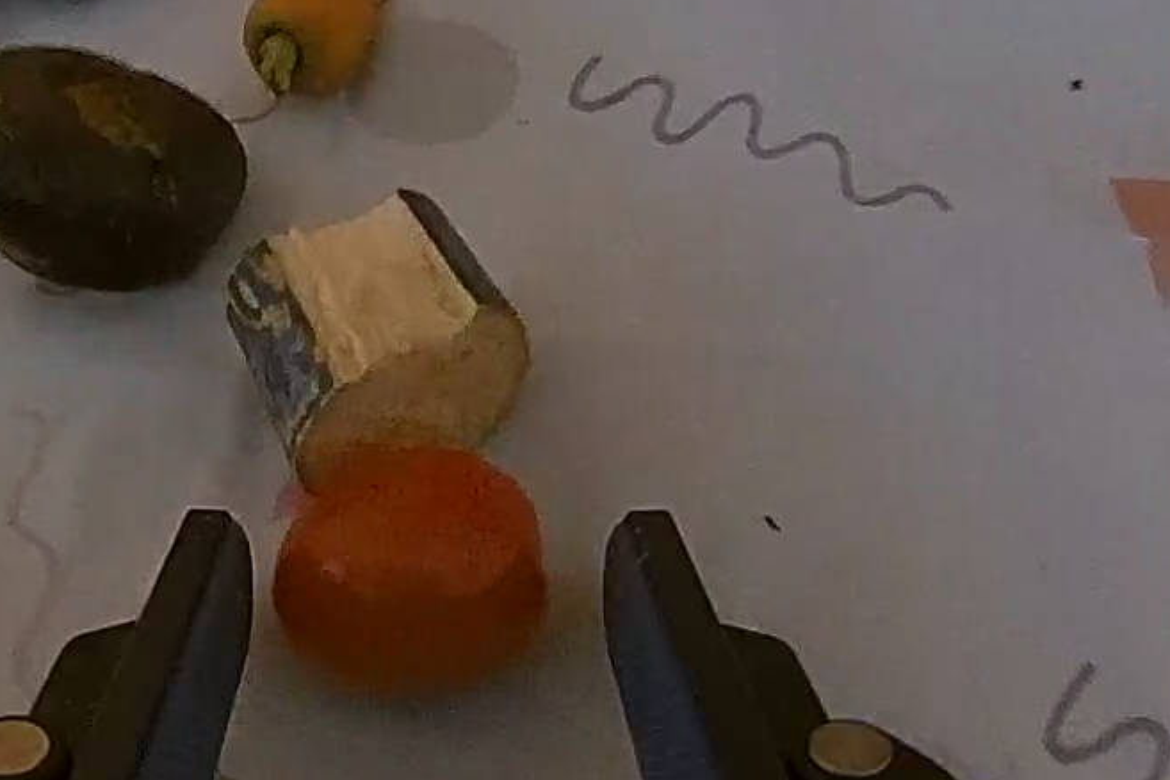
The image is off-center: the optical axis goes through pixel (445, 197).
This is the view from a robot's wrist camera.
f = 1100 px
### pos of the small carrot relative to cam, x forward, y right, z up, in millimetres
180, -20, 35

